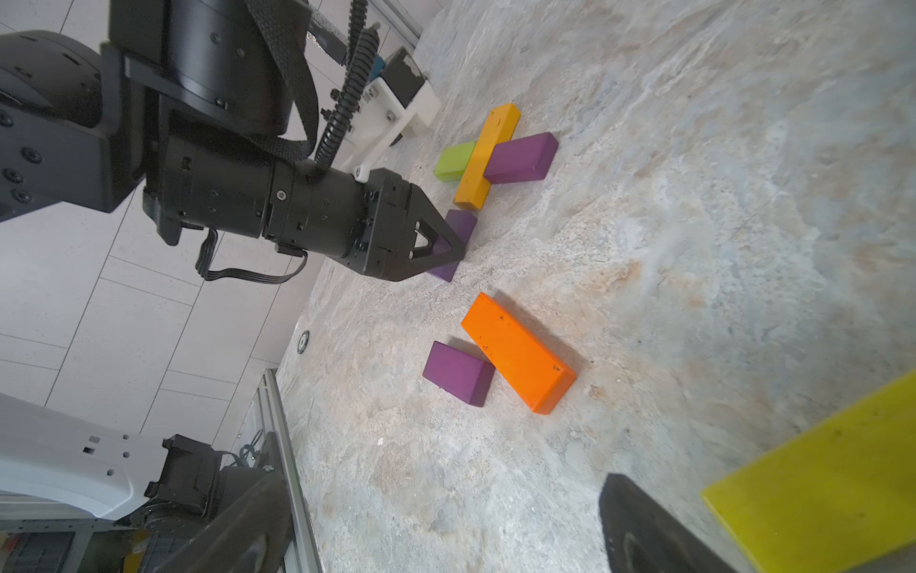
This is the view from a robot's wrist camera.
Prompt: What lateral offset do the fingertips have to make up to be aligned with the purple block @ (523,158)?
Response: 6.0 cm right

Prompt: What lateral offset do the fingertips have to make up to be aligned with the green block @ (456,156)?
Response: 1.0 cm right

Prompt: What lateral offset do the fingertips have to make up to be aligned with the orange block @ (536,373)?
Response: 5.2 cm right

